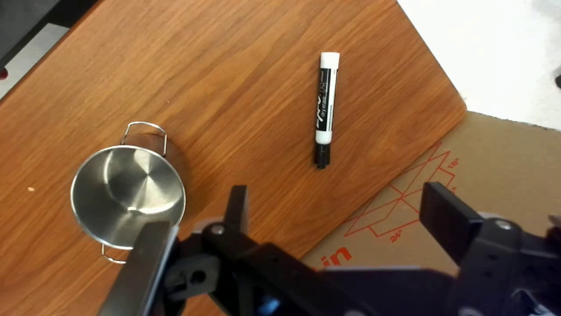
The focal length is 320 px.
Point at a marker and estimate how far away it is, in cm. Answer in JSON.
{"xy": [330, 57], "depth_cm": 32.2}
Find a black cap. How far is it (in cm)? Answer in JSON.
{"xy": [322, 157], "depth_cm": 35.0}
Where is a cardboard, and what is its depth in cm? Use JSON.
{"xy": [493, 160], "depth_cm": 31.3}
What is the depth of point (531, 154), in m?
0.29
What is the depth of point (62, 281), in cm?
36.0
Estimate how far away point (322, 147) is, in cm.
34.7
